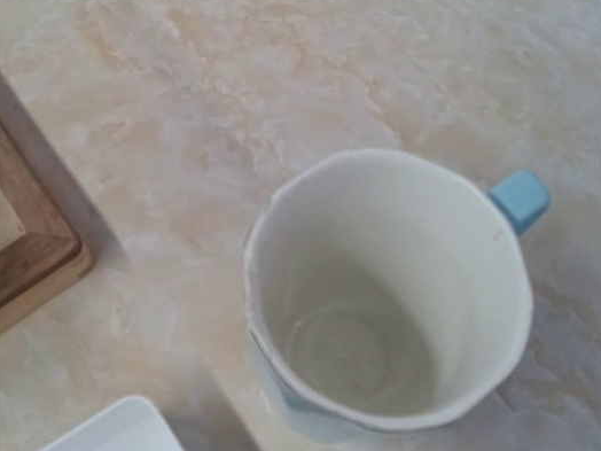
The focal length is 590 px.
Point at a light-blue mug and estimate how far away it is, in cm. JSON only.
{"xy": [388, 281], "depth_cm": 22.8}
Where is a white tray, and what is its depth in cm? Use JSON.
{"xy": [127, 442], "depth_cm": 24.1}
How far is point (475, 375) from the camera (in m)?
0.156
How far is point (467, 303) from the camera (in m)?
0.184
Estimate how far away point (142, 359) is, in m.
0.259
